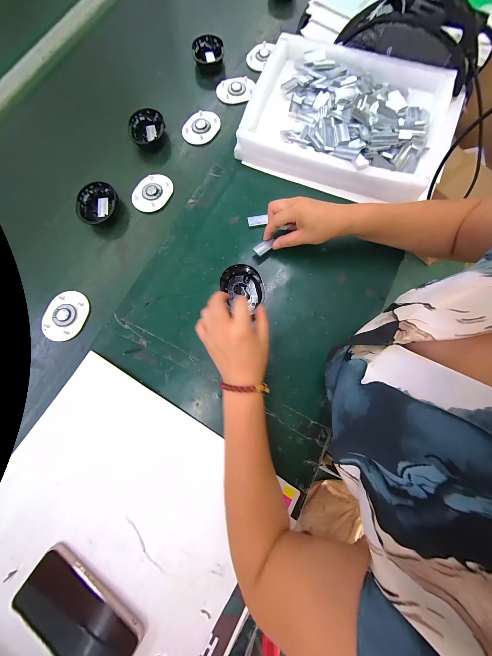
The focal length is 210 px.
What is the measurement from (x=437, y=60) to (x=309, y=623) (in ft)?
2.814

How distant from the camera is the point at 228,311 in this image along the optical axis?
27.4 cm

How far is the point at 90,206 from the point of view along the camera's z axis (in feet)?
1.342

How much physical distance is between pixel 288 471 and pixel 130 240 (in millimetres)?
477

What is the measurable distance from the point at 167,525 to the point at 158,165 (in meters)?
0.641

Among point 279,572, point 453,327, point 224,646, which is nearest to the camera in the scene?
point 453,327

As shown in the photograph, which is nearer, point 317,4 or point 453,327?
point 453,327

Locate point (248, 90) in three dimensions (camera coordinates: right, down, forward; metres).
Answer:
(0.007, -0.528, 0.471)

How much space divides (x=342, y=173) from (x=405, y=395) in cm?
40.0

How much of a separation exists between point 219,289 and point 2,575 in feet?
1.650

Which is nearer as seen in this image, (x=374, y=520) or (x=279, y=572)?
(x=374, y=520)

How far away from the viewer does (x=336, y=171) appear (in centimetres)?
38.8

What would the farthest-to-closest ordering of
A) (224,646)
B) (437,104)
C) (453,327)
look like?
(437,104) > (224,646) > (453,327)

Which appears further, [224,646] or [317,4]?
[317,4]

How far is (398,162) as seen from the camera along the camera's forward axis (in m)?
0.379

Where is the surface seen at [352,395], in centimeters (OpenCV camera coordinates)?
(11.1, 7.0, 22.1)

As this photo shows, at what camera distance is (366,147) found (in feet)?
1.251

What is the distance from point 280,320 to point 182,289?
18.1 centimetres

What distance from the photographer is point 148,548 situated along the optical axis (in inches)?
11.70

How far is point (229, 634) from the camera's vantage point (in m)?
0.277

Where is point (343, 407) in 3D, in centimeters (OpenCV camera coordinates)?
(10.7, 8.7, 23.3)

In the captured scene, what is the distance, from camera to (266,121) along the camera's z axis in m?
0.420

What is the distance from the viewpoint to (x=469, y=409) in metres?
0.140
